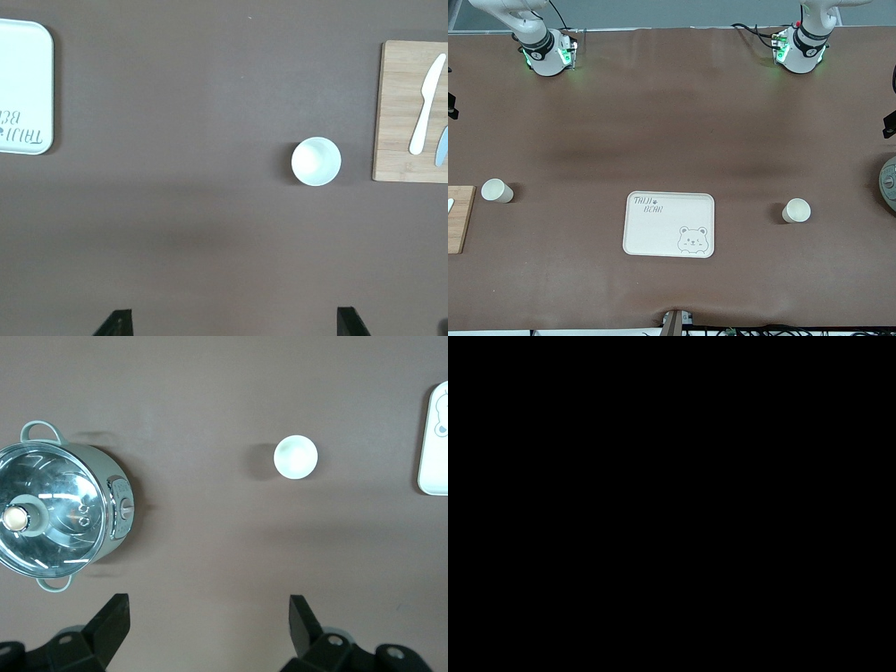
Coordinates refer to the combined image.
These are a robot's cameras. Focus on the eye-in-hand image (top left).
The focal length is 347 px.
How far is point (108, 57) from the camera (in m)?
0.586
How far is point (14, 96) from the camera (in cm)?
59.0
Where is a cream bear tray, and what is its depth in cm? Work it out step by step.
Pixel: (10, 86)
Endpoints: (11, 20), (11, 153)
Size in pixels = 153 - 20 = 133 px
Actual size ≈ 22.2 cm
Distance = focal length * actual size / size in pixels = 347 * 22.2 / 133 = 57.9 cm
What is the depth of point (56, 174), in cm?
61.4
